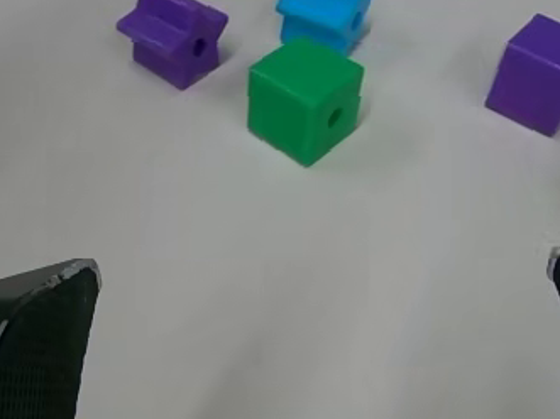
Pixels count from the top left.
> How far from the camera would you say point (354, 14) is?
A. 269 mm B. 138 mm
A. 269 mm
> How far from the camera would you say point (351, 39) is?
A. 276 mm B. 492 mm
A. 276 mm
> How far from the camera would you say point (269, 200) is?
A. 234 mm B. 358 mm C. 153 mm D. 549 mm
A. 234 mm
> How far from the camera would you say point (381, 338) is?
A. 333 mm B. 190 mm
B. 190 mm
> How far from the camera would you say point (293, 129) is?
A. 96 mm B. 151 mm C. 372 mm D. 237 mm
D. 237 mm
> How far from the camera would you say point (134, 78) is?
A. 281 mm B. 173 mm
A. 281 mm
